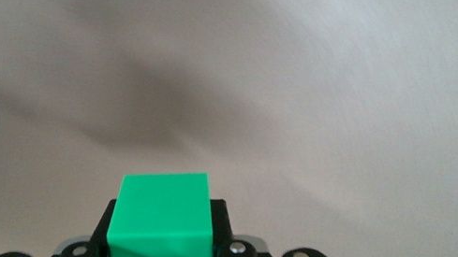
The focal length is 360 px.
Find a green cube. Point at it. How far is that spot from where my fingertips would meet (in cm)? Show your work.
Where the fingertips would meet: pixel (167, 218), depth ≈ 16.4 cm
Green cube: pixel (161, 224), depth ≈ 12.2 cm
Forward = object depth − fingertip depth = 12.2 − 16.4 = -4.2 cm
Right of the fingertips ≈ 0.1 cm
Down from the fingertips ≈ -1.3 cm
Distance = √(forward² + right² + down²) = √((-4.2)² + 0.1² + (-1.3)²) = 4.4 cm
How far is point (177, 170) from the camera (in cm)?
22.5
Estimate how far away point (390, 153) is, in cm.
20.3
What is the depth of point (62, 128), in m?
0.229
